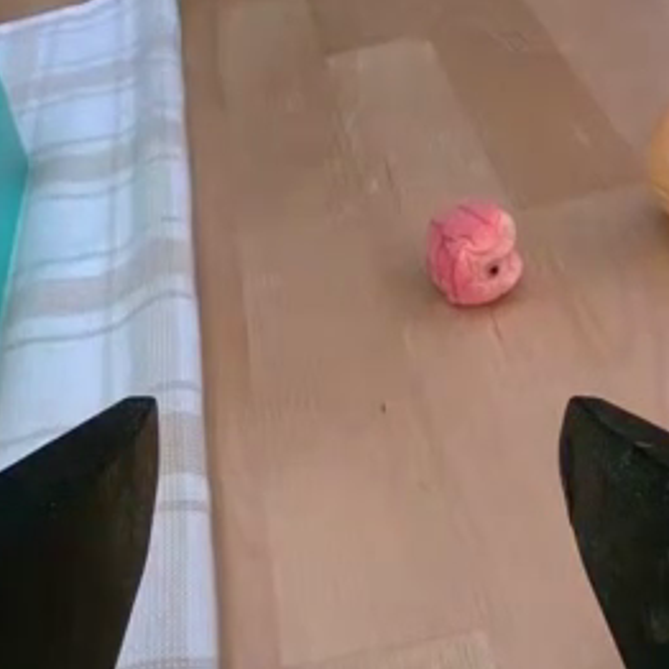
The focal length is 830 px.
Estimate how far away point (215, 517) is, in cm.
21.5
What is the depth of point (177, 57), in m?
0.383
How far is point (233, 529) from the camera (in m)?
0.212
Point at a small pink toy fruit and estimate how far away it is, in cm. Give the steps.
Position in the image: (473, 259)
Endpoints: (462, 205), (483, 303)
Size in pixels = sqrt((483 - 462)^2 + (303 - 205)^2) = 100 px
Physical size ≈ 3.0 cm
Depth = focal length * physical size / size in pixels = 830 * 3.0 / 100 = 24.9 cm
